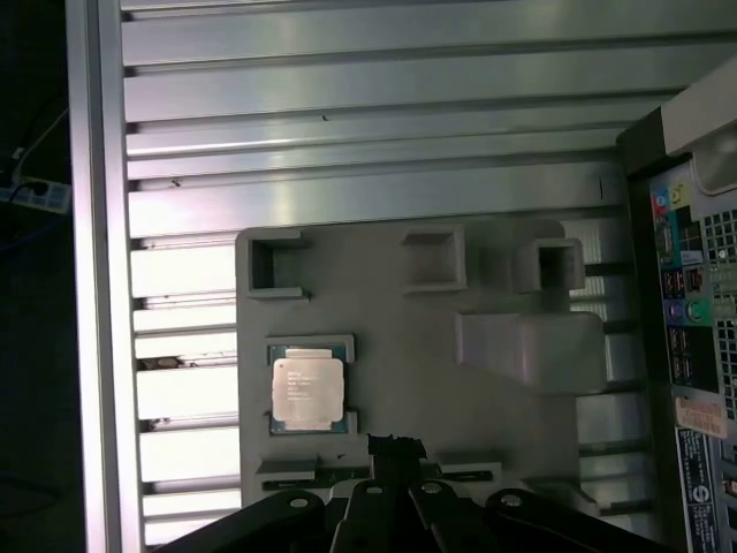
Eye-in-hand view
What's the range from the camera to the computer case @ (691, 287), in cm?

26 centimetres

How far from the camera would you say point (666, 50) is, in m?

0.32 metres

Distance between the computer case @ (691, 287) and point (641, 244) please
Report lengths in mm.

40 millimetres

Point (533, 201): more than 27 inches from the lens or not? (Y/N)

N

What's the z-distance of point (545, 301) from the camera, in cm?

30 centimetres

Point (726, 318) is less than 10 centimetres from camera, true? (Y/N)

N

